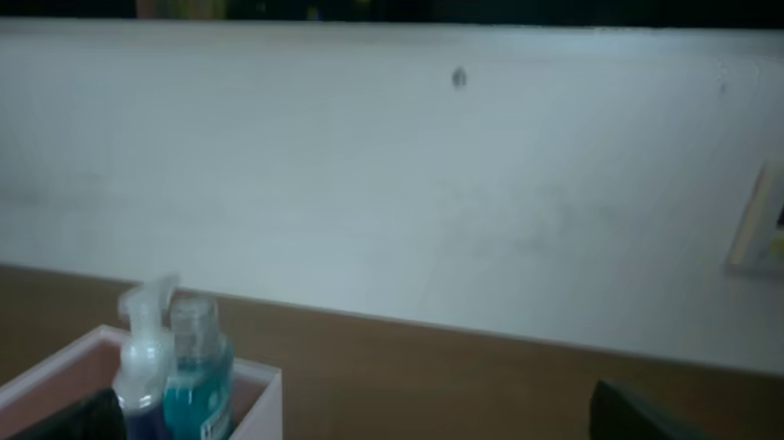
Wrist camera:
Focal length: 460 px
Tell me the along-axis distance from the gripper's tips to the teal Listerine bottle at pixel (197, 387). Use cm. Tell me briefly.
Something like 17 cm.
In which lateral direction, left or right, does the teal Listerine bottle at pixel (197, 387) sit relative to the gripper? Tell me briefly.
Easy: left.
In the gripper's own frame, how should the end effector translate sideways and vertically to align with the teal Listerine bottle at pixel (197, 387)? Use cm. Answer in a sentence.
Move 10 cm left and 15 cm down.
